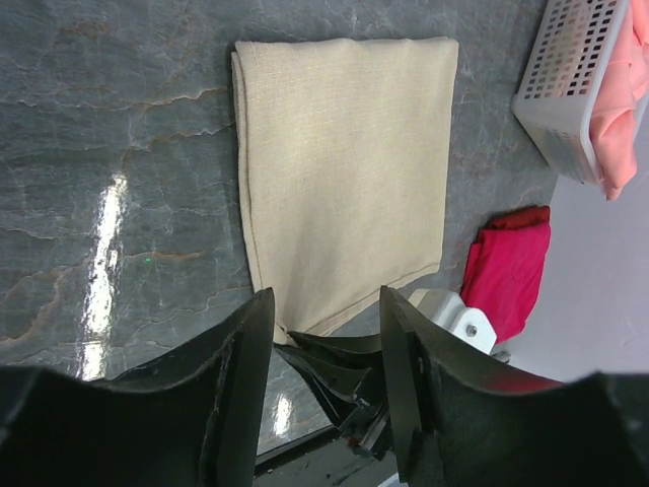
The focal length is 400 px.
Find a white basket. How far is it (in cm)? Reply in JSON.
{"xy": [555, 98], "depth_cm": 48.2}
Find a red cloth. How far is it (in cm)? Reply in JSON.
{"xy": [508, 253], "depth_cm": 58.3}
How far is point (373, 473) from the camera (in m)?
0.524
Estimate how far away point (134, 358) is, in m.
0.243
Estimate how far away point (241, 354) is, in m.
0.094
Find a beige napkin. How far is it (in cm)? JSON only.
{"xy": [343, 119], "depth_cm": 30.1}
